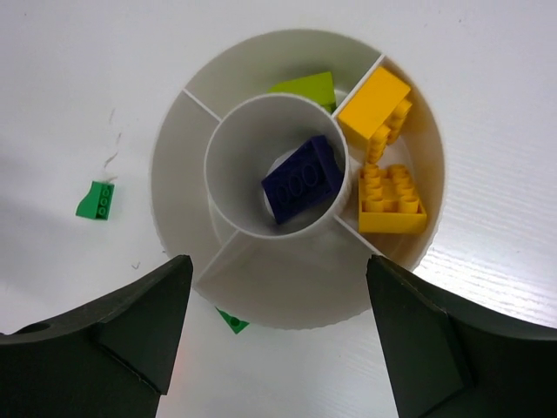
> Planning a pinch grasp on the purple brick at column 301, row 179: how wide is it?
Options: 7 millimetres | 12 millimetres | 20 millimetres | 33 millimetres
33 millimetres
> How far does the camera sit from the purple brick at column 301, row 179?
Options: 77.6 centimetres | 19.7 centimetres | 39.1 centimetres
19.7 centimetres
